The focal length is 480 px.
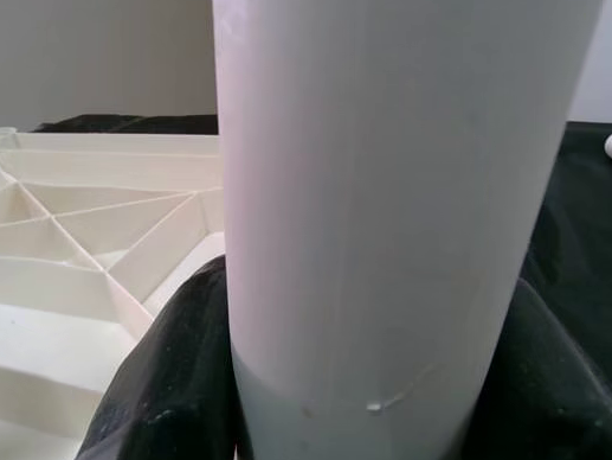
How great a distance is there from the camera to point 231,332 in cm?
6.3

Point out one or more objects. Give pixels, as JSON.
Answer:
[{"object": "tube", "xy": [394, 183]}]

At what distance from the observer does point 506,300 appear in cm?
5.8

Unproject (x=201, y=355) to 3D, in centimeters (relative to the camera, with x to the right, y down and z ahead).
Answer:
(-1.3, 1.5, 5.9)

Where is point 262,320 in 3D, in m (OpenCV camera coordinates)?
(-0.005, 0.010, 0.056)

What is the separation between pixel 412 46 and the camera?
4.7 cm

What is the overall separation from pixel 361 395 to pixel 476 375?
0.015 m

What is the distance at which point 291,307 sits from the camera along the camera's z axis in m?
0.053

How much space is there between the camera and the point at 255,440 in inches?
2.55

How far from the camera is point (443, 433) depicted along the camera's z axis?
6.0 centimetres

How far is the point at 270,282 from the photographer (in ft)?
0.177

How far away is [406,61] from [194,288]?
4.3 centimetres

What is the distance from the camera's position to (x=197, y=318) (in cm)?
6.4

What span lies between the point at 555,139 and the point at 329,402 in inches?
1.61

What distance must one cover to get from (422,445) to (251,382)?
0.074 feet
